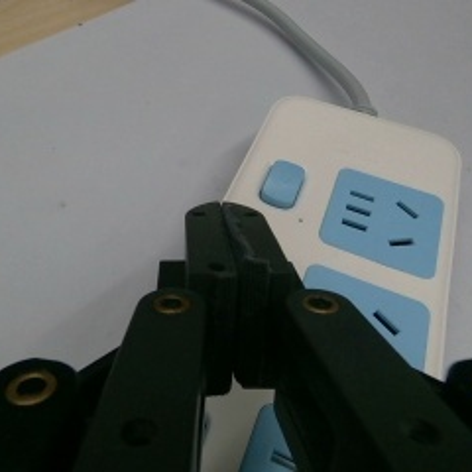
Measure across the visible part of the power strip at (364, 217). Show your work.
Physical size ≈ 7.4 cm
Opposite edges: (247, 153), (450, 264)
Size in pixels = √((450 − 247)² + (264 − 153)²) = 231 px
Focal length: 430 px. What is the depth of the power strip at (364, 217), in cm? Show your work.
Depth = focal length × physical size ÷ size in pixels = 430 × 7.4 ÷ 231 = 13.8 cm
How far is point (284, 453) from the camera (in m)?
0.096
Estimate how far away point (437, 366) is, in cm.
10.9
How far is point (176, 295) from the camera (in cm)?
7.5
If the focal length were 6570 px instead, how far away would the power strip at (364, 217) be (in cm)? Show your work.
Depth = focal length × physical size ÷ size in pixels = 6570 × 7.4 ÷ 231 = 210.5 cm
